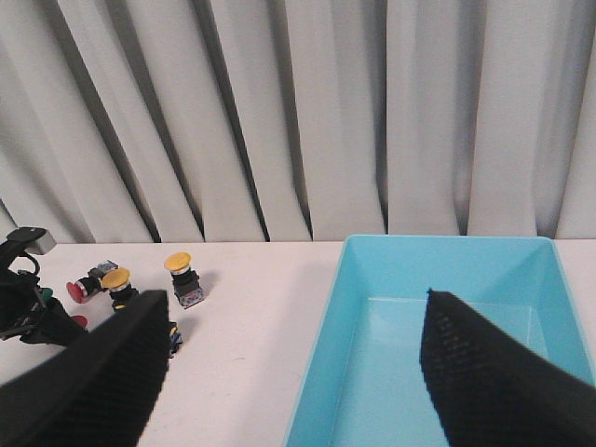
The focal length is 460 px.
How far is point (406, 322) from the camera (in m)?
0.583
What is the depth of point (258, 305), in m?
0.675
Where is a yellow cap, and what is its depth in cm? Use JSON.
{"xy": [179, 261], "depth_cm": 66.9}
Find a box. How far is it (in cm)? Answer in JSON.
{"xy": [363, 396], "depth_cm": 50.2}
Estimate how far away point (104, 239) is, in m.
0.897
